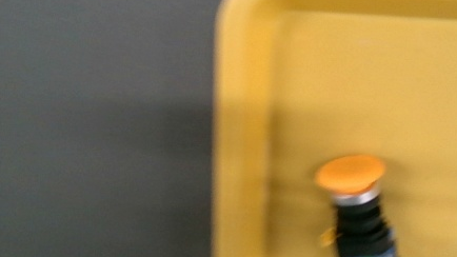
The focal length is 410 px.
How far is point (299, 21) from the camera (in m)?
0.24
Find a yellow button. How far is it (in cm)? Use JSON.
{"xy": [348, 174], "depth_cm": 22.8}
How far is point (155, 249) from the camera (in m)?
0.31
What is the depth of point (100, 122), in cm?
29.3
